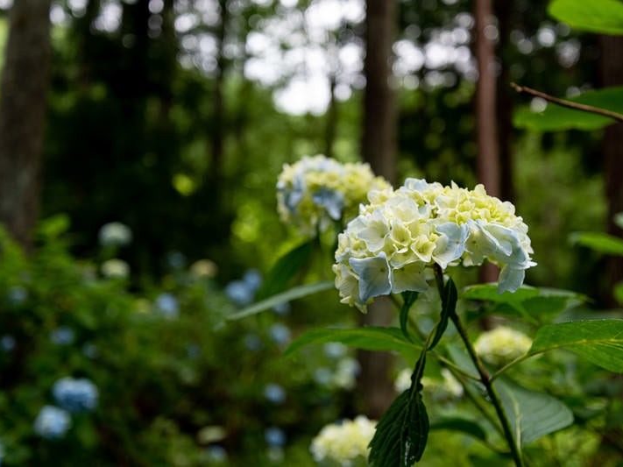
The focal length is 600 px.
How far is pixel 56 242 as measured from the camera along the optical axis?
3.05m

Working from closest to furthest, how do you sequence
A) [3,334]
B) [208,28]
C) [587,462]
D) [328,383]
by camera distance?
[587,462]
[3,334]
[328,383]
[208,28]

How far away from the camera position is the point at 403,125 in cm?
748

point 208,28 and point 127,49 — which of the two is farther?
point 208,28

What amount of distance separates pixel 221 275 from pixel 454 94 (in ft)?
11.9

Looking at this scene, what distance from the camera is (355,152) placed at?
10.6 meters

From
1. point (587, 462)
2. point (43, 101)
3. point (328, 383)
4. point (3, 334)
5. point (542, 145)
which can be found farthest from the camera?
point (542, 145)

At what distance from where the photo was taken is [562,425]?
744 mm

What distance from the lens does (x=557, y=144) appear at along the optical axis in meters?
6.89

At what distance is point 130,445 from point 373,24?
3105mm

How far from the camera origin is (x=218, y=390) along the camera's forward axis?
12.6 ft

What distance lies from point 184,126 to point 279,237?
116 inches

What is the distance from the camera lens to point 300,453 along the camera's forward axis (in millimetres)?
3517

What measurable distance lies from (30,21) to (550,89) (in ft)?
17.0

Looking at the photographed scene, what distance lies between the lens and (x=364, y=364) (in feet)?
14.0

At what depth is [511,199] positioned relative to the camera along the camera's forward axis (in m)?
6.15

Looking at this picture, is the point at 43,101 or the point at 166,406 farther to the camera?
the point at 43,101

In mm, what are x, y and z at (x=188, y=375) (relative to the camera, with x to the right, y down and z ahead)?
(-690, 799, 3411)

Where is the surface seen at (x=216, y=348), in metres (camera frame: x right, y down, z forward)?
(-0.61, 0.75, 3.93)

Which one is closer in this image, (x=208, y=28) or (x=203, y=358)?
(x=203, y=358)

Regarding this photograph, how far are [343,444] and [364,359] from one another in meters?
3.09

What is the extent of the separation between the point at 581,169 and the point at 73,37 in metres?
6.28

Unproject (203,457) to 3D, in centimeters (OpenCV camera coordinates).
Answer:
(-56, 117, 316)
